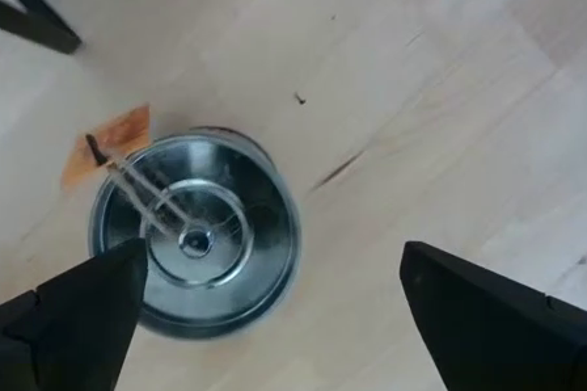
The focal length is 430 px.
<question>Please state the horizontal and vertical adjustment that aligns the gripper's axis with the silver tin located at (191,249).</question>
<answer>1.0 in to the left; 0.9 in down</answer>
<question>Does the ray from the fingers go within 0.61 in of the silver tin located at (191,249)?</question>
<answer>no</answer>
